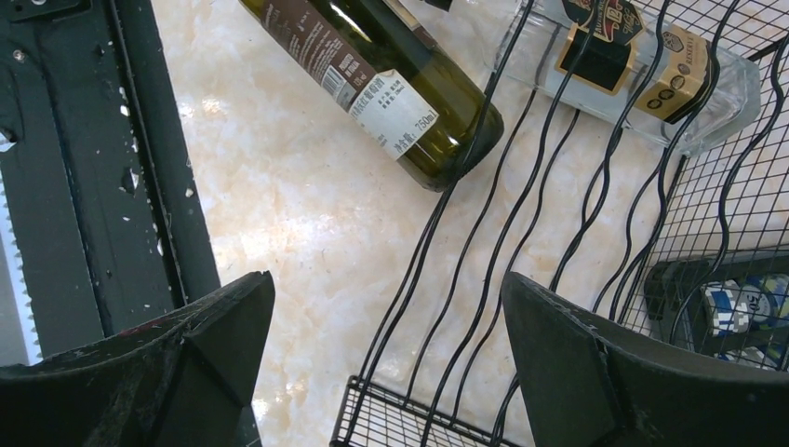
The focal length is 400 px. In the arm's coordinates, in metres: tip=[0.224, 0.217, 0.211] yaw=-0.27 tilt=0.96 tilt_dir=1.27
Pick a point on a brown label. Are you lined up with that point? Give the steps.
Brown label: at (297, 25)
Spot straight below the gripper: (380, 270)
Gap right in the image: about -0.051 m
Gap up in the image: about 0.151 m
Image right, in the arm's axes = (cos(yaw), sin(yaw)) = (cos(-0.27), sin(-0.27)) = (0.964, -0.267)
Image up, in the arm's axes = (-sin(yaw), cos(yaw)) = (0.267, 0.964)
Move = gap right * image right + gap up * image up = -0.051 * (0.964, -0.267) + 0.151 * (0.267, 0.964) = (-0.009, 0.159) m
Target = tip + move = (0.224, 0.217) + (-0.009, 0.159) = (0.215, 0.376) m
Length of the move = sqrt((-0.009)^2 + 0.159^2) = 0.159 m
Lined up (within 0.02 m)? 0.159 >= 0.02, so no
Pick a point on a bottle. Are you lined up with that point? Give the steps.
Bottle: at (360, 44)
Spot straight below the gripper: (380, 270)
Gap right in the image: about -0.013 m
Gap up in the image: about 0.137 m
Image right, in the arm's axes = (cos(yaw), sin(yaw)) = (cos(-0.27), sin(-0.27)) = (0.964, -0.267)
Image up, in the arm's axes = (-sin(yaw), cos(yaw)) = (0.267, 0.964)
Move = gap right * image right + gap up * image up = -0.013 * (0.964, -0.267) + 0.137 * (0.267, 0.964) = (0.024, 0.136) m
Target = tip + move = (0.224, 0.217) + (0.024, 0.136) = (0.248, 0.353) m
Length of the move = sqrt(0.024^2 + 0.136^2) = 0.138 m
Lined up (within 0.02 m)? 0.138 >= 0.02, so no
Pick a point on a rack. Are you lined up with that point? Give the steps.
Rack: at (381, 413)
Spot straight below the gripper: (380, 270)
Gap right in the image: about 0.002 m
Gap up in the image: about -0.121 m
Image right, in the arm's axes = (cos(yaw), sin(yaw)) = (cos(-0.27), sin(-0.27)) = (0.964, -0.267)
Image up, in the arm's axes = (-sin(yaw), cos(yaw)) = (0.267, 0.964)
Move = gap right * image right + gap up * image up = 0.002 * (0.964, -0.267) + (-0.121) * (0.267, 0.964) = (-0.030, -0.117) m
Target = tip + move = (0.224, 0.217) + (-0.030, -0.117) = (0.194, 0.100) m
Length of the move = sqrt((-0.030)^2 + (-0.117)^2) = 0.121 m
Lined up (within 0.02 m)? 0.121 >= 0.02, so no
